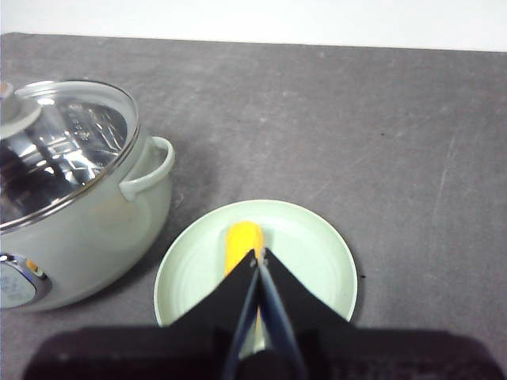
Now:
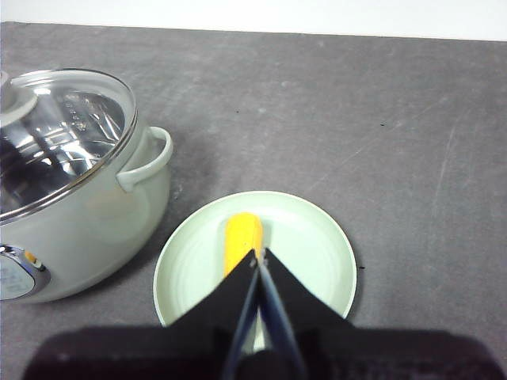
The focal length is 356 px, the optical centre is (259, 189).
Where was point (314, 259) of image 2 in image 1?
[315, 268]
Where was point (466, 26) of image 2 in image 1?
[465, 37]
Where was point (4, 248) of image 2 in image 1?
[6, 257]
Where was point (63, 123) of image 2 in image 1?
[66, 133]
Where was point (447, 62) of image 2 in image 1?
[447, 73]
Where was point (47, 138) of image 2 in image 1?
[50, 147]
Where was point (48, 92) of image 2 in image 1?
[52, 102]
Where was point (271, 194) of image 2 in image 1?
[272, 203]
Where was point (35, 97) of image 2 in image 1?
[39, 108]
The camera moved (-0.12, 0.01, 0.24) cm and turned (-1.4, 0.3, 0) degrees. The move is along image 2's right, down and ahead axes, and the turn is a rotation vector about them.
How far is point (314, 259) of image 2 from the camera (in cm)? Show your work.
Match in image 1: (315, 268)
Lens distortion: small
Corrected for the turn = (315, 268) rotated by (1.4, -0.3, 0) degrees = (313, 259)
Disparity in x = 313 - 314 = -1 px, too small to triangulate
Depth ≈ 37.8 cm
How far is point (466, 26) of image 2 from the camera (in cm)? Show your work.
Match in image 1: (465, 37)
Lens distortion: small
Corrected for the turn = (465, 37) rotated by (1.4, -0.3, 0) degrees = (465, 27)
Disparity in x = 465 - 466 = -1 px, too small to triangulate
Depth ≈ 65.9 cm
